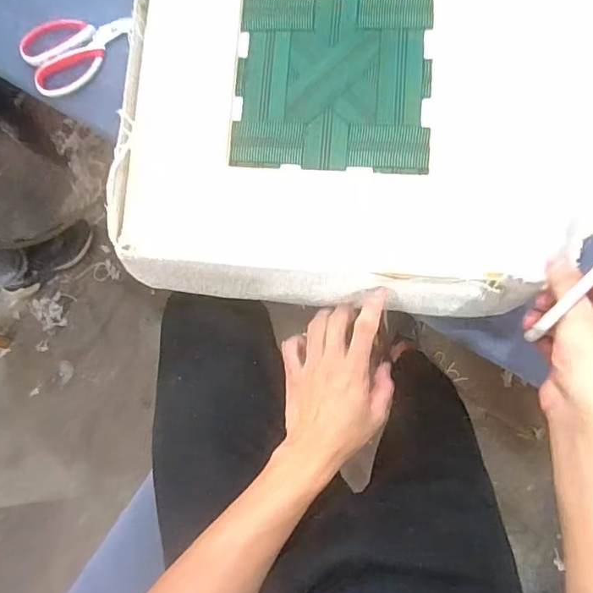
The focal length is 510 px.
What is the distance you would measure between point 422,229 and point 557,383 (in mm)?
194

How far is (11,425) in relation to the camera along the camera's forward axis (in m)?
1.34

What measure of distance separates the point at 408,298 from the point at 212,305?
0.681 ft

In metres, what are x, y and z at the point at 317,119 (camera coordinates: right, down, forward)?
(0.022, -0.180, 0.559)

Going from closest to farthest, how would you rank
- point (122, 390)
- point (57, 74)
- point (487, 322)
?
point (487, 322)
point (57, 74)
point (122, 390)

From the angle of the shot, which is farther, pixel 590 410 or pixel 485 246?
pixel 485 246

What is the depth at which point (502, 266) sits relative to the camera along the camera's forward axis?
0.48 m

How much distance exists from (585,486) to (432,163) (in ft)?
1.08

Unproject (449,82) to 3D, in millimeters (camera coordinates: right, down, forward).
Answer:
(158, -216, 557)

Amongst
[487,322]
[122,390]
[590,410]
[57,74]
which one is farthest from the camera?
[122,390]

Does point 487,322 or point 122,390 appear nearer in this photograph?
point 487,322

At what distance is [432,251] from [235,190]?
20.8 centimetres

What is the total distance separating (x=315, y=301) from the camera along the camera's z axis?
1.728 ft

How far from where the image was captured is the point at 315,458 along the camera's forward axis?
44.2 centimetres

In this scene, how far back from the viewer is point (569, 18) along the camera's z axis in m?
0.55

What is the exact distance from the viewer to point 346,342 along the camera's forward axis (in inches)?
19.18

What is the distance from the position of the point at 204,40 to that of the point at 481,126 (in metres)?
0.31

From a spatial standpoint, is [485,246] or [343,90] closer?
[485,246]

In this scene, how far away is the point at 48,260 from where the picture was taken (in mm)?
1393

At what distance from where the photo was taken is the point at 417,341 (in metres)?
1.18

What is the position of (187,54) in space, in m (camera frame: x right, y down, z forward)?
(-0.118, -0.257, 0.587)

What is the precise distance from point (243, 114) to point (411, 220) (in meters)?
0.21

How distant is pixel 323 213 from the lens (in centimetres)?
52.8
